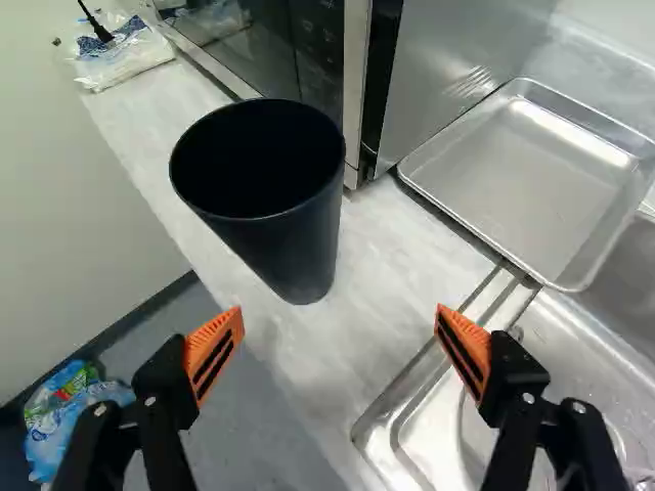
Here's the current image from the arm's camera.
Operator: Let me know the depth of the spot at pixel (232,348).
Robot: Approx. 17 cm.
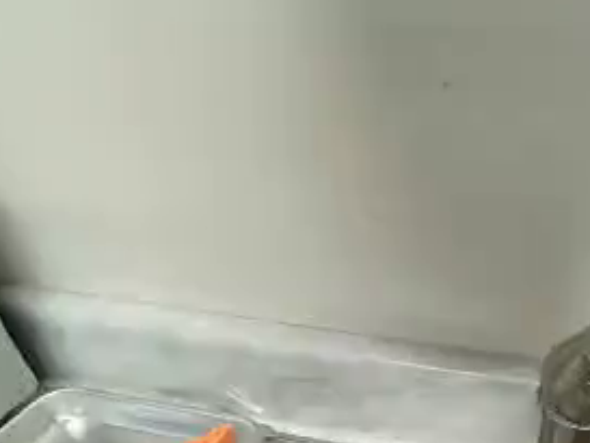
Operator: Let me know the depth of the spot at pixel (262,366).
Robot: Approx. 46 cm.
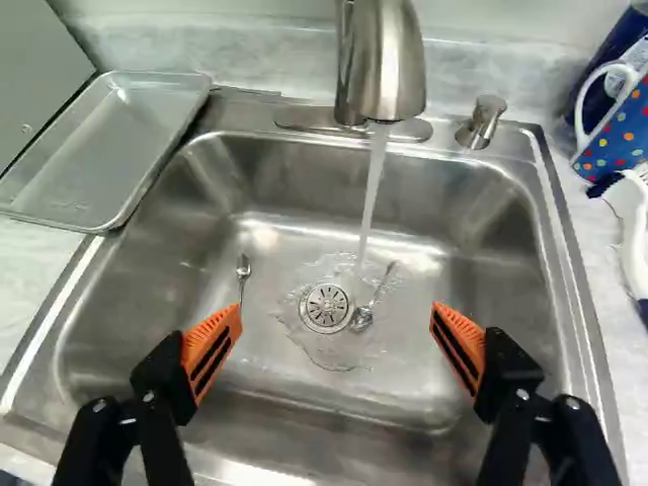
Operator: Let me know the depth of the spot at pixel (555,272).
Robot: Approx. 29 cm.
